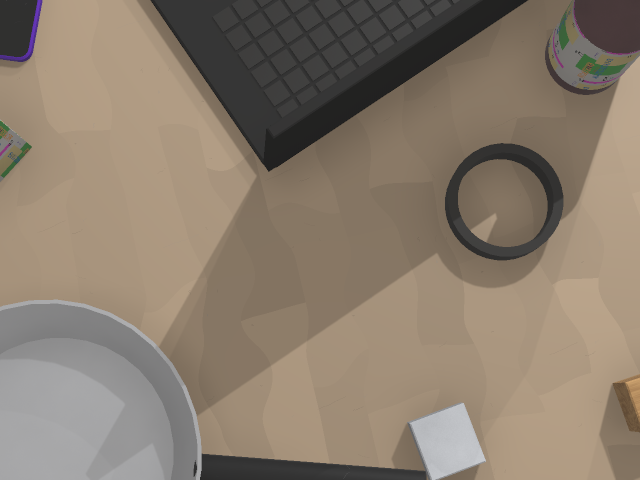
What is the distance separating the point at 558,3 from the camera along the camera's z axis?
0.893 metres

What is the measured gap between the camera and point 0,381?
848mm

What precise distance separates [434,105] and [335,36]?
0.099 meters

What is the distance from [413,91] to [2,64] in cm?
34.3

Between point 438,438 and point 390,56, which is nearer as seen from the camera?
point 390,56

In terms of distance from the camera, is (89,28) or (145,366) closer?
(145,366)

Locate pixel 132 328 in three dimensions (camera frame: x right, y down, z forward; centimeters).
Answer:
(-14.3, 6.7, 81.2)

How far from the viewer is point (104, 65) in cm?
88.9

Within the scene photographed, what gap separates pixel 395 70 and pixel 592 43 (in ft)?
0.496

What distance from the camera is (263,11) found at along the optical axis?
0.882 metres

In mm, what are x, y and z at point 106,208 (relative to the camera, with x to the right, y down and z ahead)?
(-174, -26, 872)

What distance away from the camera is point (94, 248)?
0.867m

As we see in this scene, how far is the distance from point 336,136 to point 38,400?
32.0cm

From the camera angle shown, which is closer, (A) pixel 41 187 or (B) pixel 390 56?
(B) pixel 390 56

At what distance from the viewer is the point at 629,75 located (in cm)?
88.4

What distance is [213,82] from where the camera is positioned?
87.4 cm

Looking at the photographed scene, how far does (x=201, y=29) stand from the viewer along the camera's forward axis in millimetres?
880

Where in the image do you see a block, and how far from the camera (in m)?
(446, 442), 0.815 m
